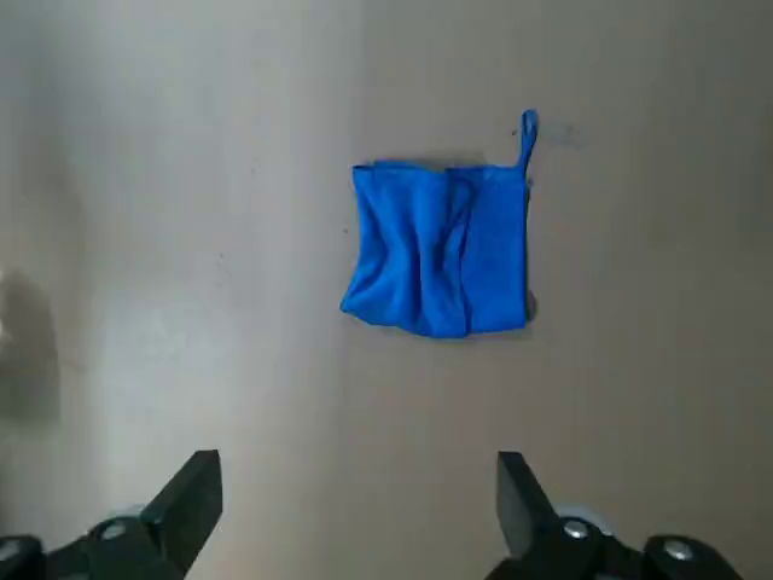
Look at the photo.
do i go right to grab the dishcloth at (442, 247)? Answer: yes
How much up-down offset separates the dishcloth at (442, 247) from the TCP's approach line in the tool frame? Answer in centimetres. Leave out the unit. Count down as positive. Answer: -6.4
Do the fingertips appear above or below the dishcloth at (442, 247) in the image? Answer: below
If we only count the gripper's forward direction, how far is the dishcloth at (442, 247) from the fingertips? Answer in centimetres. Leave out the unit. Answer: 25.1
